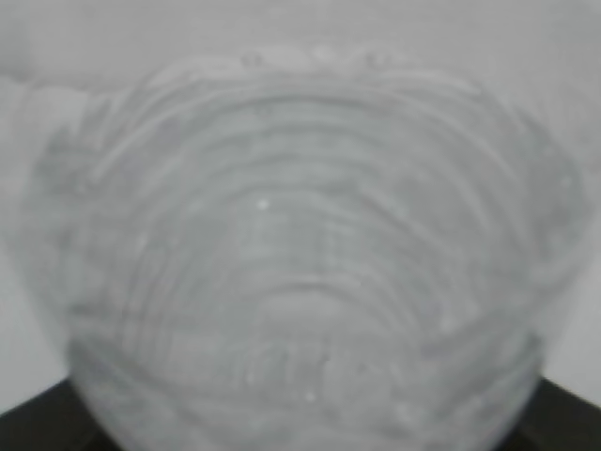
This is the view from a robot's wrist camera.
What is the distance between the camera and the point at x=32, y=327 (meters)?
0.268 meters
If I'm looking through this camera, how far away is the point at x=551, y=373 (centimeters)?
24.1 centimeters
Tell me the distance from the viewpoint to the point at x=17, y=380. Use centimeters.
24.2 centimeters
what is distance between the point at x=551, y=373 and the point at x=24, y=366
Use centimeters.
27.8 centimeters
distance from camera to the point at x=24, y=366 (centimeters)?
24.8 centimeters
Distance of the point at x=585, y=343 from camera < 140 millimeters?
no
